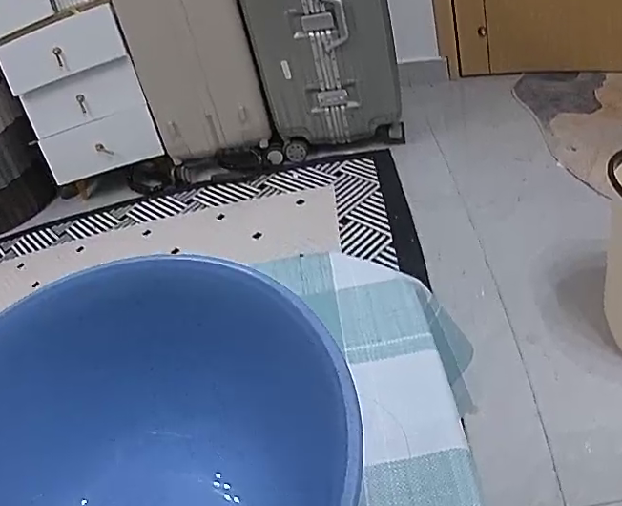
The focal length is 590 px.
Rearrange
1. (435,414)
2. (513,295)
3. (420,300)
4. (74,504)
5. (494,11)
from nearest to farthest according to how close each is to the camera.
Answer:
(74,504) → (435,414) → (420,300) → (513,295) → (494,11)

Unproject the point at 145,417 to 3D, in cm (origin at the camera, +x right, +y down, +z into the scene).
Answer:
(-6.9, 6.6, 22.8)

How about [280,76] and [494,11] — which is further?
[494,11]

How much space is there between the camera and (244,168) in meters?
1.812

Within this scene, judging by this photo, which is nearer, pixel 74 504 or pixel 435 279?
pixel 74 504

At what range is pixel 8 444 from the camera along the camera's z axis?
0.210 m

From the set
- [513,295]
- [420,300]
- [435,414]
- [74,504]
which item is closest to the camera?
[74,504]

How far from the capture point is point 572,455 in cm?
82.5

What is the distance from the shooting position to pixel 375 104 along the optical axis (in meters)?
1.707

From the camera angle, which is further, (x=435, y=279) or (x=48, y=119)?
(x=48, y=119)

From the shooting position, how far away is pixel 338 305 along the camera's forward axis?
0.435 meters

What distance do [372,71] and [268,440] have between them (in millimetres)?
1574

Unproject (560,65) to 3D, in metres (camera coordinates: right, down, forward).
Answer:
(1.017, -0.833, 2.212)

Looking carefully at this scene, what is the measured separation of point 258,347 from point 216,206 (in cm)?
149.5

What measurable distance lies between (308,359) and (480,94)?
6.839 ft

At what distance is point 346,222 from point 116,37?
2.821 feet

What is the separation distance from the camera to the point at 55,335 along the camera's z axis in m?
0.226

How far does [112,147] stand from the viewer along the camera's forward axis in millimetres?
1799

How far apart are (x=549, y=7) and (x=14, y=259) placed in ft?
7.075

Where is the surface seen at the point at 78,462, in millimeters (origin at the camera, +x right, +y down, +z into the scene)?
(-98, 84, 220)

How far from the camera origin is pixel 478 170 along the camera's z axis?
1590 mm

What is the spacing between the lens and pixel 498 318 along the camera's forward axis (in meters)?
1.108

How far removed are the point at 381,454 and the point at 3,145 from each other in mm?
1921
